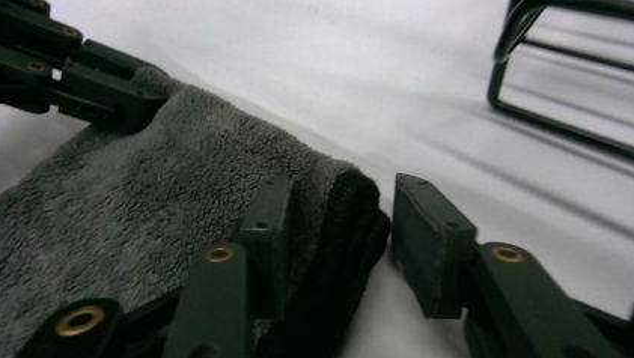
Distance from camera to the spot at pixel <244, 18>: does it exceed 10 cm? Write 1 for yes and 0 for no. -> 1
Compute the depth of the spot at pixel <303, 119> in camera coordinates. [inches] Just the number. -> 5.9
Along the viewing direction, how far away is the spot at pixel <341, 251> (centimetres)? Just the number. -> 9.1
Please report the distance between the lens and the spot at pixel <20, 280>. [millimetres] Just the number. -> 106
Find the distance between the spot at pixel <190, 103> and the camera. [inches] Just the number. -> 5.2
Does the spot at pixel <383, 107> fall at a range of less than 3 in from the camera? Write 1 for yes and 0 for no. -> 0
